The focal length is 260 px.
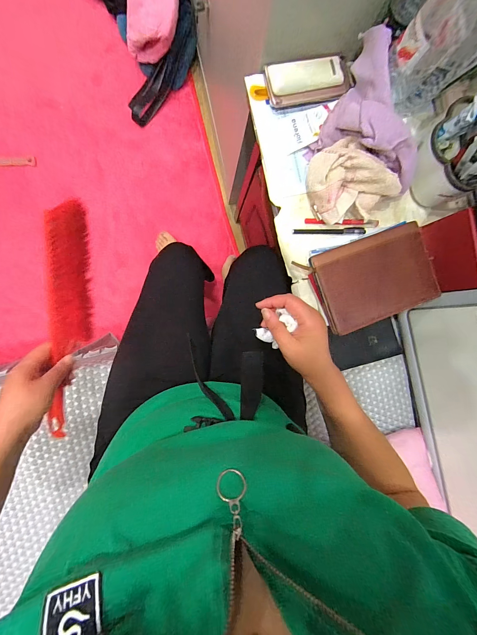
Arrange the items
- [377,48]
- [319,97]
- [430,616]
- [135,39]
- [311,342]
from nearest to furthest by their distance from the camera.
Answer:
[430,616]
[311,342]
[377,48]
[319,97]
[135,39]

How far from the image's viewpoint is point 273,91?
0.453 meters

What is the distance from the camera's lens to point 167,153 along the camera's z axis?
3.394 ft

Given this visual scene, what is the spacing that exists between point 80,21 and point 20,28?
240 millimetres

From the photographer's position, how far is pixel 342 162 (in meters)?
0.431

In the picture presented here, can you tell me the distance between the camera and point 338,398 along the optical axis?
35.2cm

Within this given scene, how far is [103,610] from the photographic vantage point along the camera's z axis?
0.474ft

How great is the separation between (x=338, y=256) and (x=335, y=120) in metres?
0.232

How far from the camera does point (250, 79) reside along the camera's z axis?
0.479m

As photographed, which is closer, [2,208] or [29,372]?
[29,372]

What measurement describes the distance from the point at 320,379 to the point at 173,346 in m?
0.290

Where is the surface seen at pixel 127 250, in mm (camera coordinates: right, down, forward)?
(-428, -259, 1015)

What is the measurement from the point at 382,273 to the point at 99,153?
3.590ft

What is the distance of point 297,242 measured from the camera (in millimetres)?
496

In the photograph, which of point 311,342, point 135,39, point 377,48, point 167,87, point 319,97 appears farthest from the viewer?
point 167,87

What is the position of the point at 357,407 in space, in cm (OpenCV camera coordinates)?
(16.5, 12.6, 36.6)

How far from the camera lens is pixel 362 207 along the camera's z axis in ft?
1.565

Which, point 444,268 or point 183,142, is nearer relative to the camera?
point 444,268

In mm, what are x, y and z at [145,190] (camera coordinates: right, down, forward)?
(-360, -494, 1025)

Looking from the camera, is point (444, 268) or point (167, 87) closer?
point (444, 268)

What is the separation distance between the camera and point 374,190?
1.491 ft

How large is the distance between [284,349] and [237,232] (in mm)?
818

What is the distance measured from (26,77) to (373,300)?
4.816 ft
